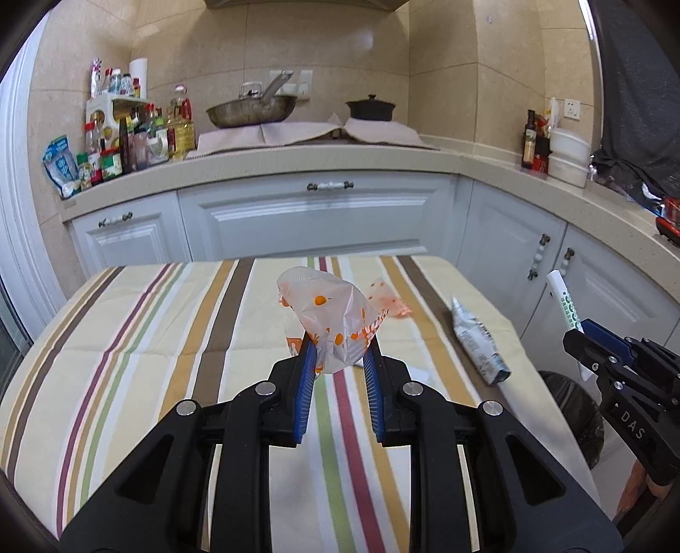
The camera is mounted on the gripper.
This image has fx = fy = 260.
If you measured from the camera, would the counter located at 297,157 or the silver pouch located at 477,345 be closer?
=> the silver pouch
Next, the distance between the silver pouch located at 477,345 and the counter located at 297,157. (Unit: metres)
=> 0.533 m
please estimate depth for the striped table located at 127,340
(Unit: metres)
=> 0.260 m
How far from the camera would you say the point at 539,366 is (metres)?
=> 0.499 m
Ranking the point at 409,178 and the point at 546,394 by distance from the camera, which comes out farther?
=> the point at 409,178
